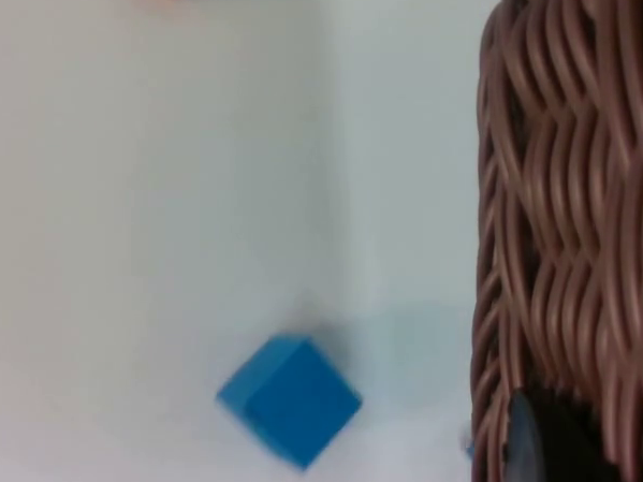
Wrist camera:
depth of the spot at (x=9, y=245) (m) = 0.320
the spot at (x=339, y=377) vs the spot at (x=298, y=70) nearer = spot at (x=339, y=377)
the spot at (x=140, y=195) vs the spot at (x=348, y=233) closest = spot at (x=140, y=195)
the spot at (x=213, y=261) range from camera (m) = 0.364
